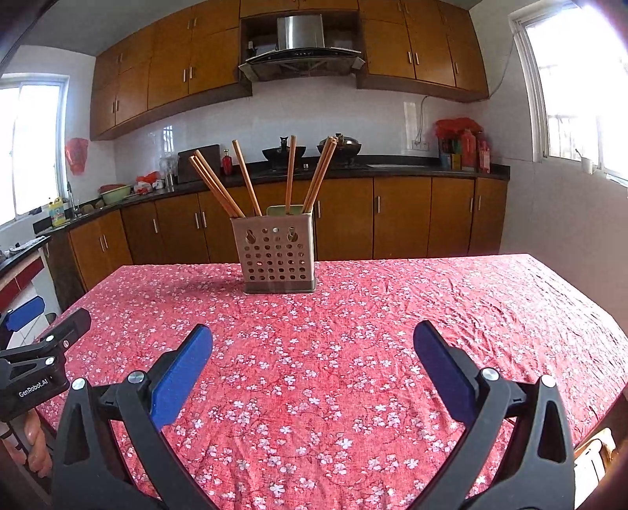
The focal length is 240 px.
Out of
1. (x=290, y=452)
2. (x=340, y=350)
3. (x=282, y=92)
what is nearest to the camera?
(x=290, y=452)

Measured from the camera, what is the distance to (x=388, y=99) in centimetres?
165.1

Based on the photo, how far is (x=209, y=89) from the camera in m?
1.300

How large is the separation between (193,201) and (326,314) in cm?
139.0

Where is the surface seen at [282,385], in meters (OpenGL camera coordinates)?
(-0.034, -0.141, -0.234)

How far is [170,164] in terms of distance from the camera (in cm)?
172.4

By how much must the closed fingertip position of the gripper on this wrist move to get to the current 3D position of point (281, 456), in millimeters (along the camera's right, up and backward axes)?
(-29, -138, -26)

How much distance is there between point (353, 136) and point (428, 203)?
82.3 centimetres

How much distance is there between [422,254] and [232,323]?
1528 millimetres

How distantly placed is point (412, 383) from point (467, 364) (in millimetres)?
187

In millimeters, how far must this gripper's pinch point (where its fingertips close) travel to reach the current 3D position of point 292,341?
191

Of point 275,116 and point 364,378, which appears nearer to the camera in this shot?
point 364,378

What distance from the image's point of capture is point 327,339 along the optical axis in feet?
0.990

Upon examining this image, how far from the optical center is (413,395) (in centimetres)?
20.5

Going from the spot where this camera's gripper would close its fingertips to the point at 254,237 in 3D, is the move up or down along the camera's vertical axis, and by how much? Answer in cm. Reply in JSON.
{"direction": "up", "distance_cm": 6.4}

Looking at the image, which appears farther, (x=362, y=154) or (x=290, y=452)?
(x=362, y=154)

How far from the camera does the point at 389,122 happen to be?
172.4cm

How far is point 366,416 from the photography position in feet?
0.628

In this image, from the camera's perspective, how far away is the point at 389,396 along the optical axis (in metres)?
0.210

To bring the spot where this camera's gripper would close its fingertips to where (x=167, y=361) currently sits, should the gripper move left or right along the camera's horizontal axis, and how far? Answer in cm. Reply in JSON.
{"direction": "left", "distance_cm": 5.8}

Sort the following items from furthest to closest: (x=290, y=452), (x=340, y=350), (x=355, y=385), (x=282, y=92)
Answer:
(x=282, y=92) > (x=340, y=350) > (x=355, y=385) > (x=290, y=452)

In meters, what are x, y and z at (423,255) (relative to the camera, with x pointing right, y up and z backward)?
(0.772, -0.005, -1.584)

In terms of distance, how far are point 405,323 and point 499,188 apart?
175.0 cm

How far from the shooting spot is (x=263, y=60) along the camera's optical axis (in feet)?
3.885

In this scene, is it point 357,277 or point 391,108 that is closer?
point 357,277

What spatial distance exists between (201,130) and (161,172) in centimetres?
51.3

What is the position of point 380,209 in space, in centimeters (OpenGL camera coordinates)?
(41.9, 28.2, -146.0)
